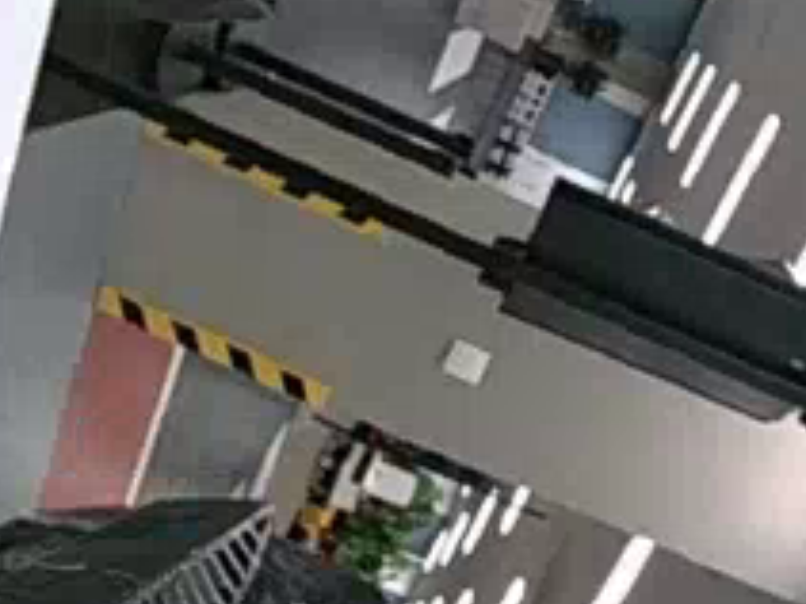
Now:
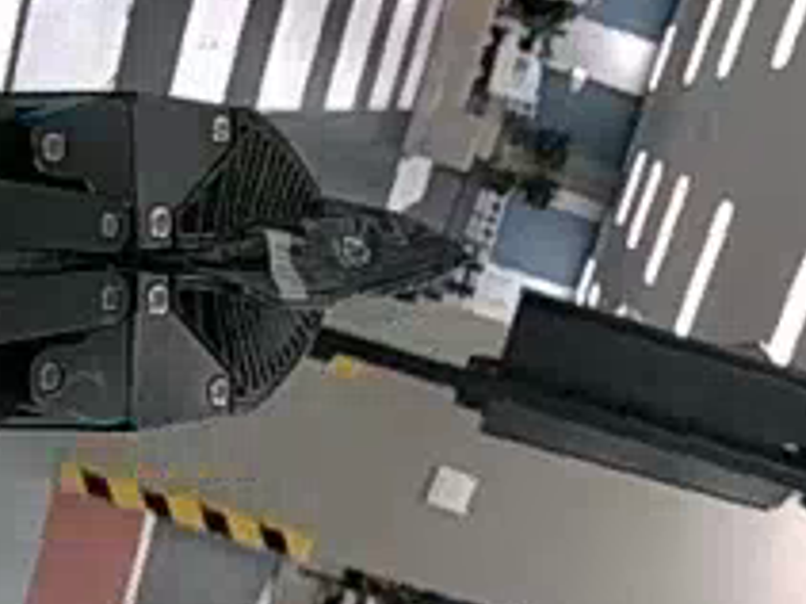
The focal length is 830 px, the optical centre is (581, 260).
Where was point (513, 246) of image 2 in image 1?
[554, 132]
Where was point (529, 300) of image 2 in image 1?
[562, 189]
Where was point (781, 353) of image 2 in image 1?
[804, 275]
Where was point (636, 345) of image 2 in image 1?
[662, 248]
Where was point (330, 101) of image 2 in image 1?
out of view
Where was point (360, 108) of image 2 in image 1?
out of view
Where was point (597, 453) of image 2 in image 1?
[610, 345]
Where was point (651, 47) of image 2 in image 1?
out of view
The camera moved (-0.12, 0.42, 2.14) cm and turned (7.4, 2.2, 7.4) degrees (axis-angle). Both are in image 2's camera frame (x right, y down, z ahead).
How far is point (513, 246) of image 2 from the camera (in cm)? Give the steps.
Match in image 1: (554, 132)
Lens distortion: small
With the camera's turn undone = (554, 132) rotated by (-7.4, -2.2, -7.4) degrees = (513, 246)
Disparity in x = 513 - 513 = 0 px, too small to triangulate
Depth by eye ≈ 1274.8 cm
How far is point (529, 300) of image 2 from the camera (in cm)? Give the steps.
Match in image 1: (562, 189)
Lens distortion: small
With the camera's turn undone = (562, 189) rotated by (-7.4, -2.2, -7.4) degrees = (528, 301)
Disparity in x = 528 - 529 = -1 px, too small to triangulate
Depth by eye ≈ 177.6 cm
